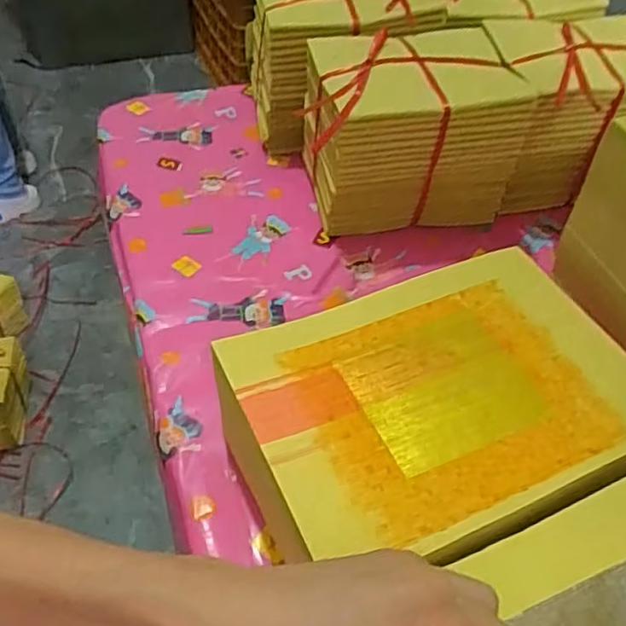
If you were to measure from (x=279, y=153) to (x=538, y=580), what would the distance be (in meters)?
0.459

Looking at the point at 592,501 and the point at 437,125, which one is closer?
the point at 592,501

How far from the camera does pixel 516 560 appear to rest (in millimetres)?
320

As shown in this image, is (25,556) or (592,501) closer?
(25,556)

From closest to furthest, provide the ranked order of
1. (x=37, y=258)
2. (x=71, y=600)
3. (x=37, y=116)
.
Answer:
(x=71, y=600)
(x=37, y=258)
(x=37, y=116)

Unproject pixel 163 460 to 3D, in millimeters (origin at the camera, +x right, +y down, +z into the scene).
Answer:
(-99, 98, 439)

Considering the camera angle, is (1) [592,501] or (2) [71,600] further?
(1) [592,501]

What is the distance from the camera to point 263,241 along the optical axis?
1.890 ft

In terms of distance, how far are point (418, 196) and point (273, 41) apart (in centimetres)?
19.4

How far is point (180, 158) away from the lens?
0.642m

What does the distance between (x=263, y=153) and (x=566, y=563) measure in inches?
18.26

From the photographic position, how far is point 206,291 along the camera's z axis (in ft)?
1.749

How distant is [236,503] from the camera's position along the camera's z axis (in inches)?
16.67

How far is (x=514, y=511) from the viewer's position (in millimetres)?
338

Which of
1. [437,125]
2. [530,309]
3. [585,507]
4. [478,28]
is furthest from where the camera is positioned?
[478,28]

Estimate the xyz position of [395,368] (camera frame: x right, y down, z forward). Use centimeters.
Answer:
(4.9, 3.3, 39.2)

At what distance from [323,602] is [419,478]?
0.387 ft

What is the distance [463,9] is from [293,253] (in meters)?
0.279

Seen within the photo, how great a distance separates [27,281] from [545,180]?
4.156 feet

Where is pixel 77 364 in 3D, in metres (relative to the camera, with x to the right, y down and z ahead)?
(-0.495, 0.108, 1.387)

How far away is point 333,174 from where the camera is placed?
0.531 m

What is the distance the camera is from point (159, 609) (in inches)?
9.47

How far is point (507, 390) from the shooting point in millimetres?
388
